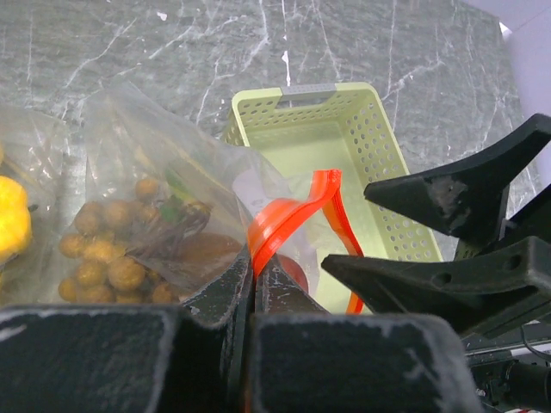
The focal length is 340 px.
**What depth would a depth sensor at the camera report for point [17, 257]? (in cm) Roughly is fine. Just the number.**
31

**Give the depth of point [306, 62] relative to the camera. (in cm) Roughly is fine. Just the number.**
52

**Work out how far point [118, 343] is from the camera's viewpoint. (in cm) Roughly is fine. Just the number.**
3

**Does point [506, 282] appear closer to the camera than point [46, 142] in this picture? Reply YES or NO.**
YES

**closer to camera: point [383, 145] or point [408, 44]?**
point [383, 145]

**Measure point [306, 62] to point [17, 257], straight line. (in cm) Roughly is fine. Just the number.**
45

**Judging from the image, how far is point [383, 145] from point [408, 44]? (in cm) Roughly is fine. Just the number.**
32

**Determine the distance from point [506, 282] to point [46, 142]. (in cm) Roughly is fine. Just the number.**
40

